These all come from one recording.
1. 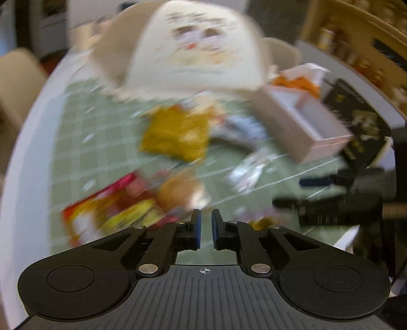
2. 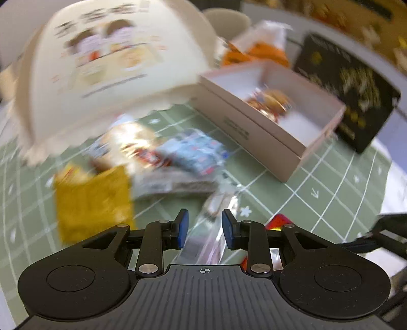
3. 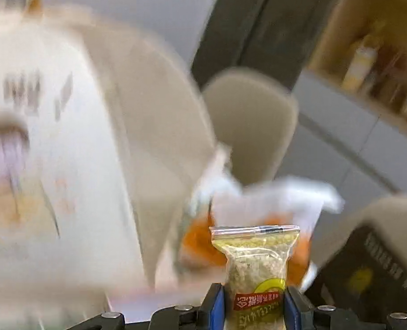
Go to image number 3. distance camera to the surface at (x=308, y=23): 1315 mm.
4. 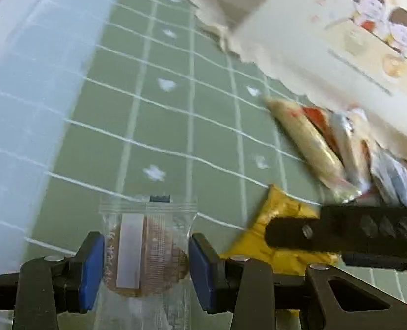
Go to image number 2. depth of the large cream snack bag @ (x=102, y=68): 249 mm.
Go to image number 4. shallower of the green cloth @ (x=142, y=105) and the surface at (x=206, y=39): The green cloth @ (x=142, y=105).
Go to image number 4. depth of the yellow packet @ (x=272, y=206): 289 mm.
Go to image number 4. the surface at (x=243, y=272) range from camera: 98 mm.
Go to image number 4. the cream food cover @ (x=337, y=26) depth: 440 mm.
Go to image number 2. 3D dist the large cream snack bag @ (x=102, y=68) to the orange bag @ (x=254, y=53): 302 mm.
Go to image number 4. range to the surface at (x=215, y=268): 109 mm.
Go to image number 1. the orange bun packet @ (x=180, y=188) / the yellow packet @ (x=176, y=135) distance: 88 mm.
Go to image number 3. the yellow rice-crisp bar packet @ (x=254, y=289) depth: 128 mm.
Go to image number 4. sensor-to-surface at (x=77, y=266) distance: 99 mm.
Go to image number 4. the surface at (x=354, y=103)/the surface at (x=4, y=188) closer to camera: The surface at (x=4, y=188).
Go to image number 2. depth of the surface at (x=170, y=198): 217 mm.
